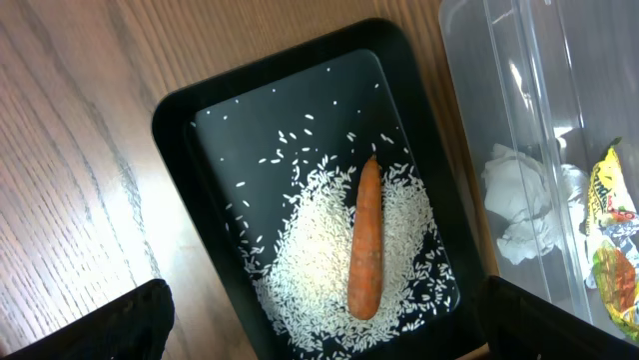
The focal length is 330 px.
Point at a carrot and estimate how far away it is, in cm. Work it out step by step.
Pixel: (366, 251)
Edge pixels: (363, 319), (373, 156)
Size in pixels = sqrt((373 - 363)^2 + (319 - 156)^2) = 163 px
Physical size: about 13.1 cm
Depth = focal length * physical size / size in pixels = 330 * 13.1 / 163 = 26.5 cm
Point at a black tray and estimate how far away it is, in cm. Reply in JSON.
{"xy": [214, 145], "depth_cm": 25.4}
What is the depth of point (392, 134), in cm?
27.3
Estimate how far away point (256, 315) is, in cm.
26.6
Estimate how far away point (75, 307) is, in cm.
25.6
